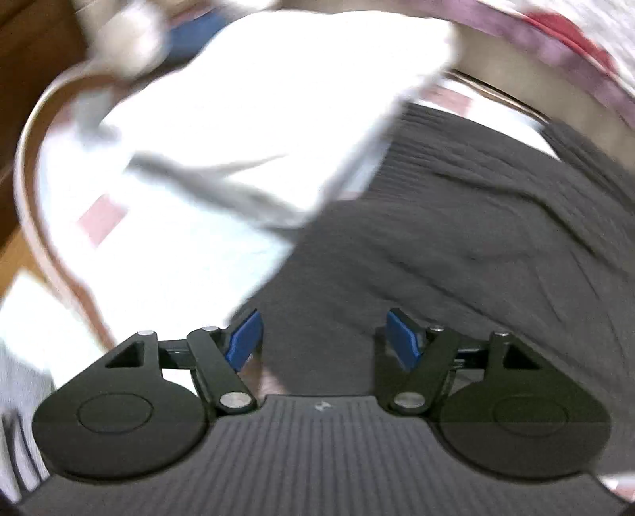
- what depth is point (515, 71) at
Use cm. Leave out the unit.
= 32.2
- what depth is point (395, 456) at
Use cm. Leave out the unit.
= 4.4
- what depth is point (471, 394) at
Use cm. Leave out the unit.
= 5.8
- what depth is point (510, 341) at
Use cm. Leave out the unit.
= 8.3
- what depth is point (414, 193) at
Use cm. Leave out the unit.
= 26.3
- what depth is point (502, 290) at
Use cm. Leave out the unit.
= 21.9
